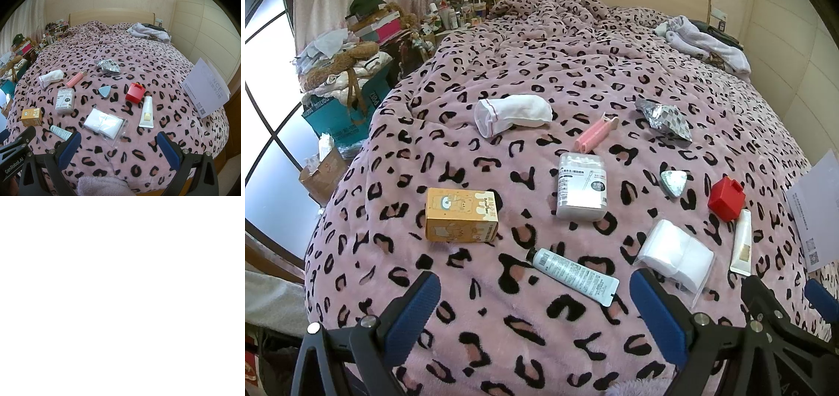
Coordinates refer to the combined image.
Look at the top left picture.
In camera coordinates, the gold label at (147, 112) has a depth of 11.0 inches.
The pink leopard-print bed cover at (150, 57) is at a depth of 19.5 inches.
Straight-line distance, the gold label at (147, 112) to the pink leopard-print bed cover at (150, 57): 15.6 inches.
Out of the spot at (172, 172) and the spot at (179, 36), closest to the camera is the spot at (172, 172).
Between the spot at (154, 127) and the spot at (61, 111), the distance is 11.9 inches.
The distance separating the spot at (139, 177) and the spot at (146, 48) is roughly 30.2 inches.
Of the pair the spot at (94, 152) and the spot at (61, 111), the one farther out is the spot at (61, 111).
